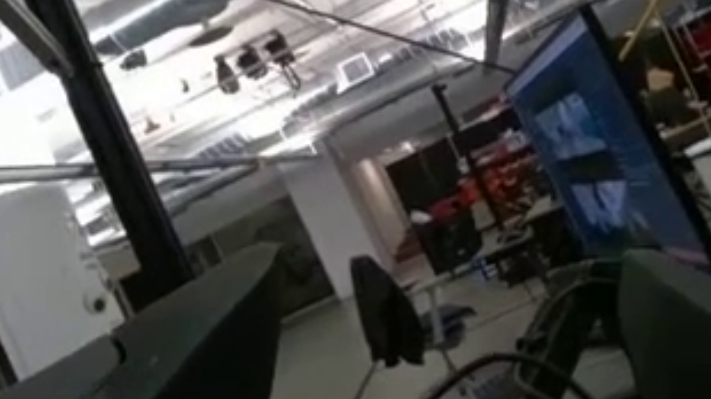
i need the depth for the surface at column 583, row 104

About 1164mm.

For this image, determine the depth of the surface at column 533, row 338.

About 643mm.

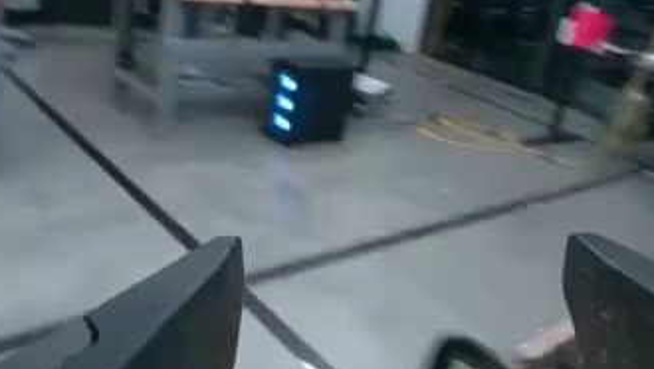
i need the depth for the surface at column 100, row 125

About 3759mm.

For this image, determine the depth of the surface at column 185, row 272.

About 89mm.

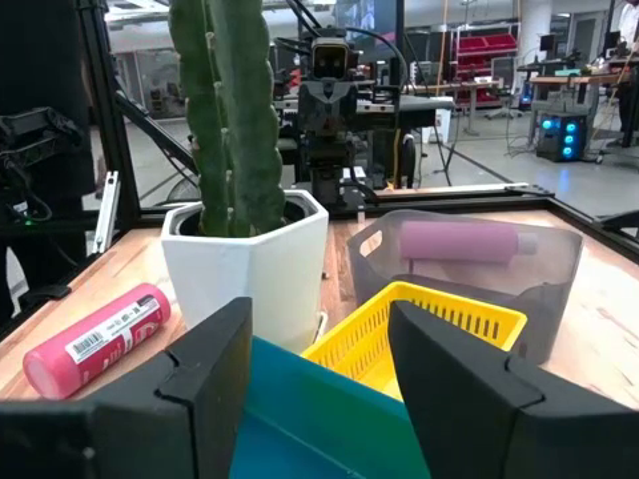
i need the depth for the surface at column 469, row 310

About 370mm.

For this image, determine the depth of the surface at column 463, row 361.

About 73mm.

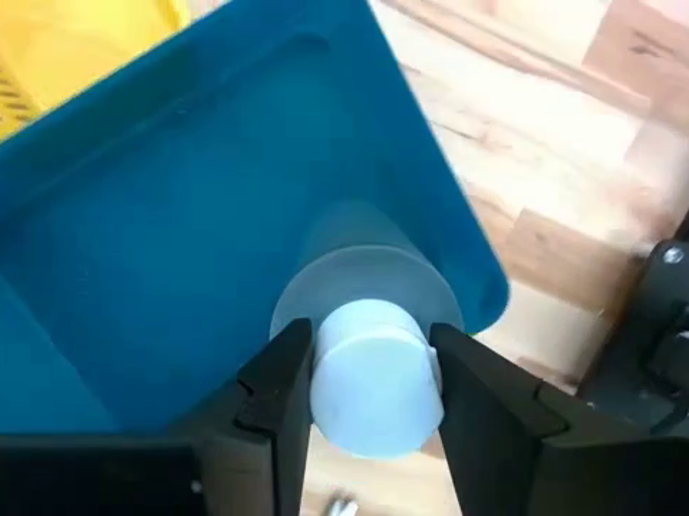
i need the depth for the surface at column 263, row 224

About 278mm.

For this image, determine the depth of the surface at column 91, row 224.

About 267mm.

